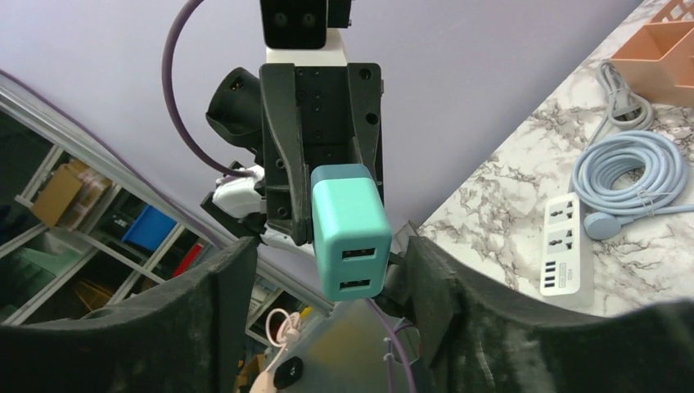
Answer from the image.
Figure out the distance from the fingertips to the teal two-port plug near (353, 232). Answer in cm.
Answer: Roughly 2.6 centimetres.
